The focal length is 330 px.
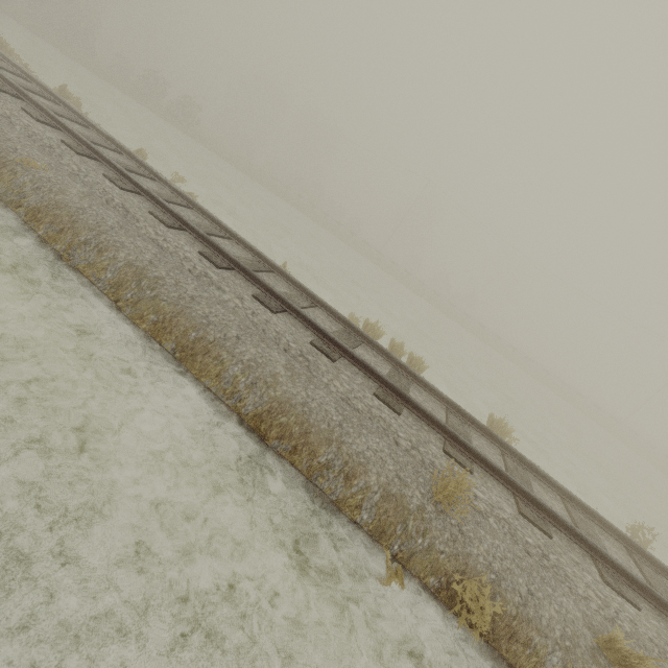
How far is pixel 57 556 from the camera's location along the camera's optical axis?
2.74 metres

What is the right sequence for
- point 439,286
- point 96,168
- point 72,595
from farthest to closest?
point 439,286
point 96,168
point 72,595

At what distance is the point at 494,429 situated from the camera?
8.75m

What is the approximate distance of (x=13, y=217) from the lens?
529 centimetres

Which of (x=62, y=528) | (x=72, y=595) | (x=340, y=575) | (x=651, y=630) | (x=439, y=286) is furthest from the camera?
(x=439, y=286)

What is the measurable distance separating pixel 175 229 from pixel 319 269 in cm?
1248

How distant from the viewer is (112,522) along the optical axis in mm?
3154

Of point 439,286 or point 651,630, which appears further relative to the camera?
point 439,286

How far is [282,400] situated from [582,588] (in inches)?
191

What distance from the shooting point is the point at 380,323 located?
1659 centimetres

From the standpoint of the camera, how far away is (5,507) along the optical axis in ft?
9.20

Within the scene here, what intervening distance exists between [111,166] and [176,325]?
16.9 feet

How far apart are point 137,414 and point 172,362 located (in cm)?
79

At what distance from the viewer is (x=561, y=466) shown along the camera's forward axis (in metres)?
14.0

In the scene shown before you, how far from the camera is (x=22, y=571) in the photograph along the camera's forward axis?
255cm

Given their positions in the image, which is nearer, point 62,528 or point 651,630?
point 62,528

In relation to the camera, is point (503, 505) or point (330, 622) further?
point (503, 505)

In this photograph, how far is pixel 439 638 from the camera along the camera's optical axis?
12.2ft

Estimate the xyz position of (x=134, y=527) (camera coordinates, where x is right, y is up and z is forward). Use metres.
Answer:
(-1.93, -1.87, 3.22)

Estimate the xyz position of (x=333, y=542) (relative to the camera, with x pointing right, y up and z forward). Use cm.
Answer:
(-1, -247, 397)

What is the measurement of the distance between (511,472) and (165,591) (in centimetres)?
582

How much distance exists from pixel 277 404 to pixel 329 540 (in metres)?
1.74
